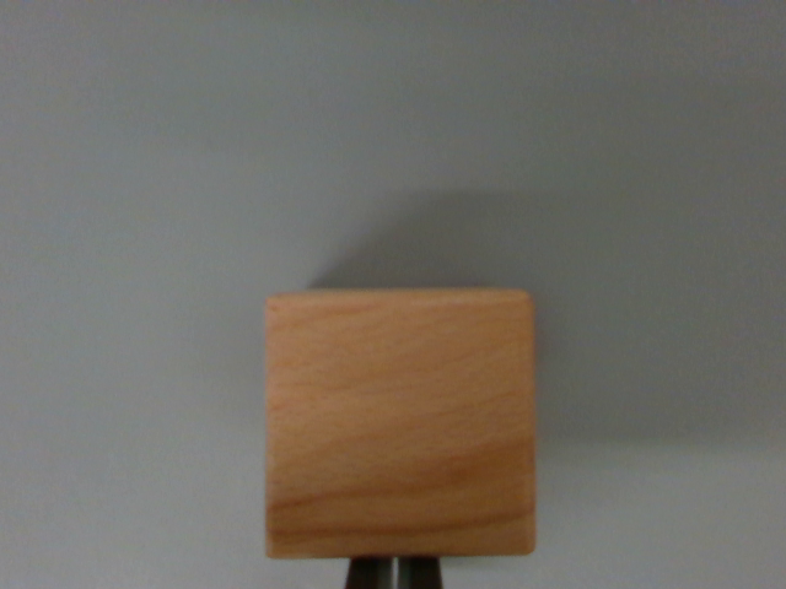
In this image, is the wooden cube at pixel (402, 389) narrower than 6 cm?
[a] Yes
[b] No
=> [a] Yes
